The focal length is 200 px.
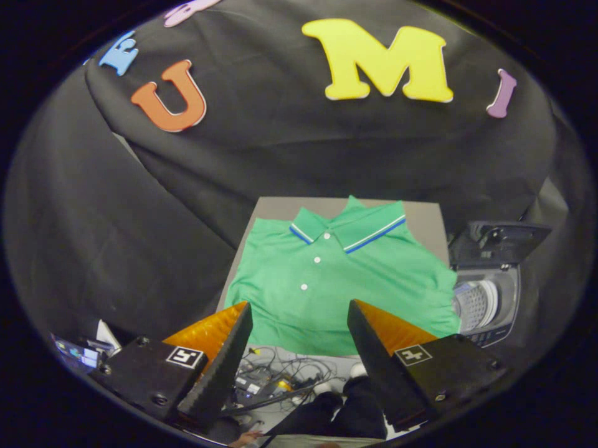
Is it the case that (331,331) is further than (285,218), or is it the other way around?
(285,218)

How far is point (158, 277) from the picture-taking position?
738mm

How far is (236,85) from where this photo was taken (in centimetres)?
38.0

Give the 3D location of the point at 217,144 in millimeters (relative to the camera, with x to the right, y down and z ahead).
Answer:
(-287, -319, 609)

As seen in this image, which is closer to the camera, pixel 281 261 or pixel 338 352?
pixel 338 352

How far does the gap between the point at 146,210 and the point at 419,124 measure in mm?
1080

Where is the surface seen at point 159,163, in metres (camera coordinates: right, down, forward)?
(-0.620, -0.312, 0.688)

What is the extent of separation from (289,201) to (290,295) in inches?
7.41

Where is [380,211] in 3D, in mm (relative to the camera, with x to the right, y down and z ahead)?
(117, -21, 270)

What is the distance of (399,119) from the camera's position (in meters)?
0.441

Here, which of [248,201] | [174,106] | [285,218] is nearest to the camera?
[285,218]

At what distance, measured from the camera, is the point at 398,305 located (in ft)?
0.680

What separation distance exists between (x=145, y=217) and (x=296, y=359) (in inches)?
33.41

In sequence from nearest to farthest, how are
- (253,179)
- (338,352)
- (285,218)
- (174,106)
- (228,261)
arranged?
(338,352) < (285,218) < (174,106) < (253,179) < (228,261)

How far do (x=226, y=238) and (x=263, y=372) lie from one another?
1.024 metres

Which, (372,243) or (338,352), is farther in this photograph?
(372,243)

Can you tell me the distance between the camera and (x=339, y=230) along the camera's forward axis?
0.275 m

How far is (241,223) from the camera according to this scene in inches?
43.19

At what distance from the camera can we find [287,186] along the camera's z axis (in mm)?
801

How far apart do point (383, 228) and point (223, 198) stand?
83.7 cm

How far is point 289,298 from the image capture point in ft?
0.795

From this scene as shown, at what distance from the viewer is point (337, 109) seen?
17.74 inches

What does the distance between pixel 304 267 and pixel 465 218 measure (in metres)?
1.021
